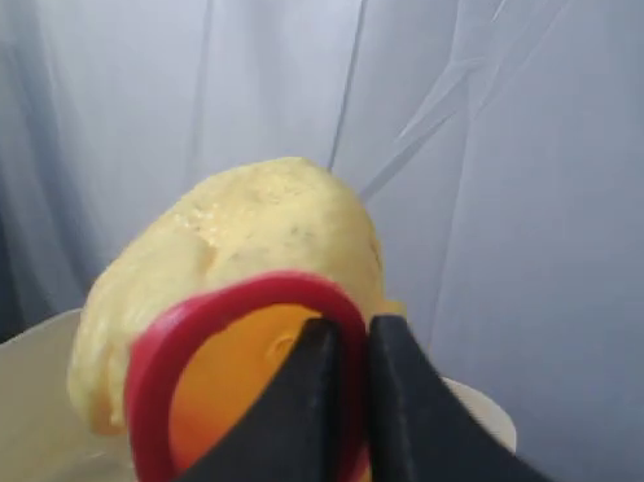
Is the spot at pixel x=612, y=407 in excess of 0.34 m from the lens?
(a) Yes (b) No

a

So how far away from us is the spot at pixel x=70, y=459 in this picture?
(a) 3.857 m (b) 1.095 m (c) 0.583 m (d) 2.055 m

c

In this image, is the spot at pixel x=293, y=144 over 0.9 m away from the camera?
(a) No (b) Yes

a

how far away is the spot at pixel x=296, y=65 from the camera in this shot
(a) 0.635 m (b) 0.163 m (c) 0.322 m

a

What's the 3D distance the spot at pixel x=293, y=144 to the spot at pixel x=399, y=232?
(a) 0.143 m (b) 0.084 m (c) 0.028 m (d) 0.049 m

a

